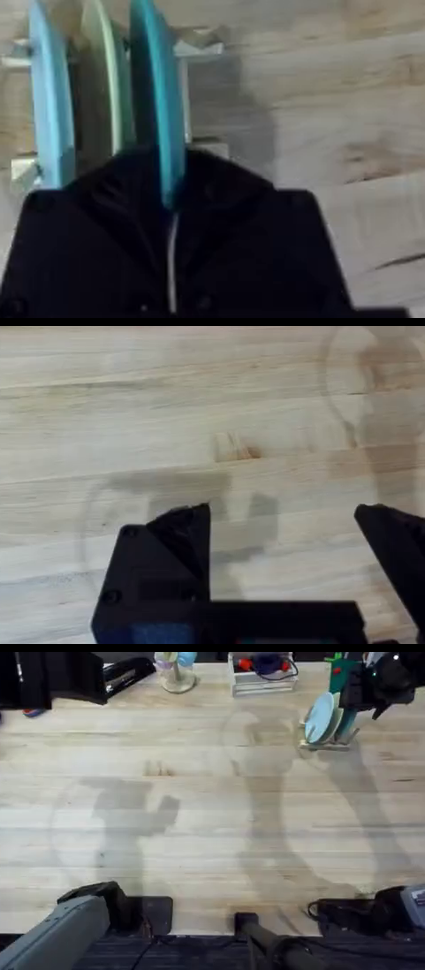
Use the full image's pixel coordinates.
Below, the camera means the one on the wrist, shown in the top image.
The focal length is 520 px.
[INFO] sensor-to-dish rack at pixel x=195, y=51 distance: 30.0 centimetres
[INFO] depth at the spot at x=414, y=304: 37.1 centimetres
[INFO] depth of the spot at x=338, y=53: 33.2 centimetres
[INFO] farther target (the spot at x=375, y=79, the spot at x=19, y=176): The spot at x=375, y=79
[INFO] range to the spot at x=262, y=137: 33.0 centimetres
[INFO] the spot at x=421, y=222 depth value: 36.2 centimetres
[INFO] camera depth of the spot at x=403, y=144: 35.1 centimetres
